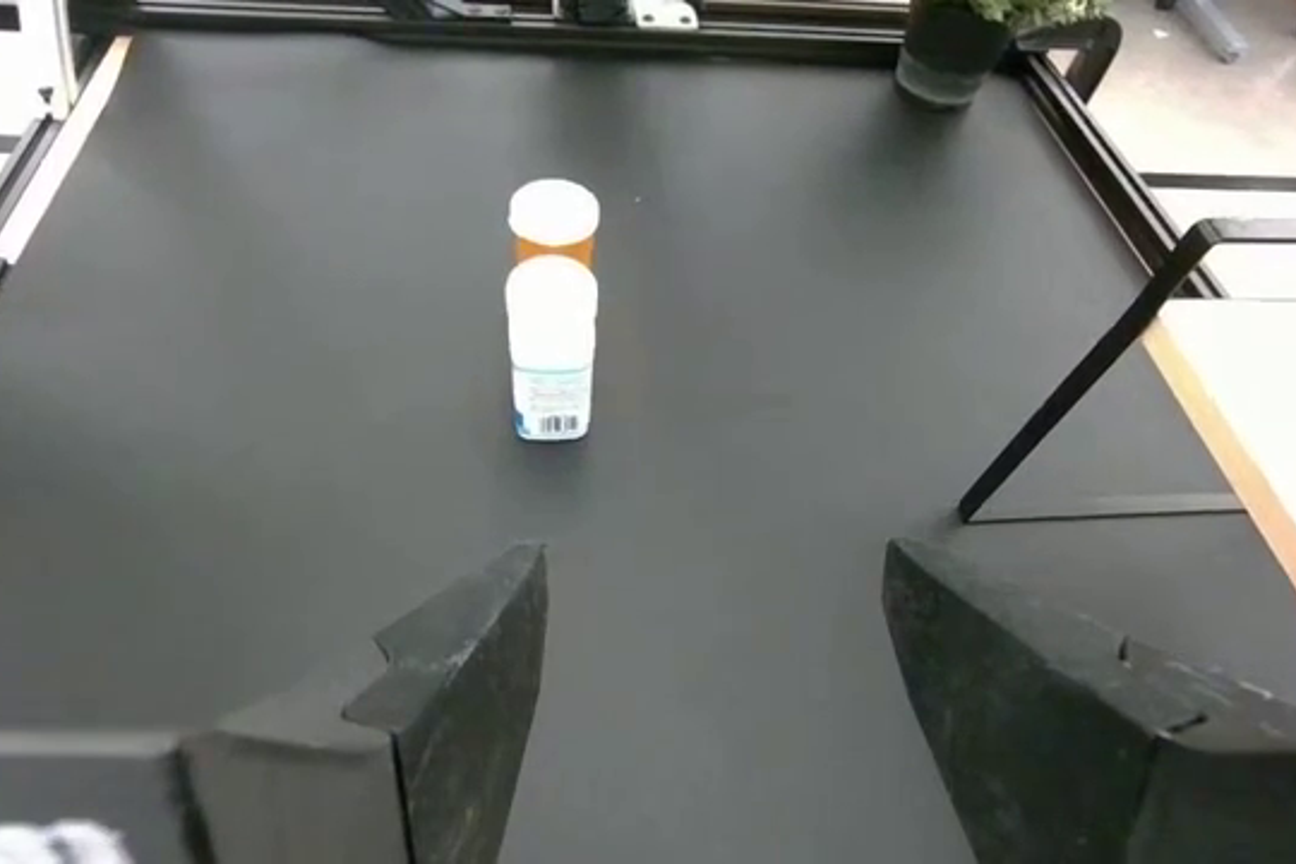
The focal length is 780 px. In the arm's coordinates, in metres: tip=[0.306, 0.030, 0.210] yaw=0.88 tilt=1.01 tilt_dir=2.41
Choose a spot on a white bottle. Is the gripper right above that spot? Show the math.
White bottle: at (553, 286)
Going straight down, the gripper lands at: (631, 852)
Offset right in the image ≈ -0.040 m
Offset up in the image ≈ 0.205 m
Image right, in the arm's axes = (cos(yaw), sin(yaw)) = (cos(0.88), sin(0.88)) = (0.637, 0.771)
Image up, in the arm's axes = (-sin(yaw), cos(yaw)) = (-0.771, 0.637)
Move = offset right · image right + offset up · image up = -0.040 · (0.637, 0.771) + 0.205 · (-0.771, 0.637) = (-0.184, 0.100) m
Goal = tip + move = (0.306, 0.030) + (-0.184, 0.100) = (0.122, 0.130) m
Distance to move = √((-0.184)² + 0.100²) = 0.209 m
Lined up (within 0.02 m)? 0.209 ≥ 0.02, so no
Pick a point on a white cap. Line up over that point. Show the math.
White cap: at (553, 207)
Going straight down, the gripper lands at: (631, 852)
Offset right in the image ≈ -0.046 m
Offset up in the image ≈ 0.285 m
Image right, in the arm's axes = (cos(yaw), sin(yaw)) = (cos(0.88), sin(0.88)) = (0.637, 0.771)
Image up, in the arm's axes = (-sin(yaw), cos(yaw)) = (-0.771, 0.637)
Move = offset right · image right + offset up · image up = -0.046 · (0.637, 0.771) + 0.285 · (-0.771, 0.637) = (-0.249, 0.146) m
Goal = tip + move = (0.306, 0.030) + (-0.249, 0.146) = (0.057, 0.176) m
Distance to move = √((-0.249)² + 0.146²) = 0.289 m
Already lined up (within 0.02 m)? 0.289 ≥ 0.02, so no
